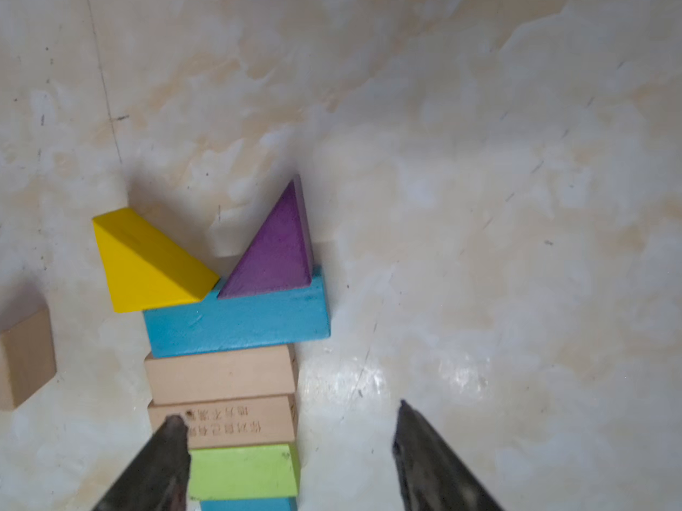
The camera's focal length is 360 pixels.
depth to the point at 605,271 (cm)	18.3
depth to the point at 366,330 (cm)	18.8
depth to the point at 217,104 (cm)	16.0
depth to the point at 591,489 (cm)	21.1
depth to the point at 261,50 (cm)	15.5
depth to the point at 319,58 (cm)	15.6
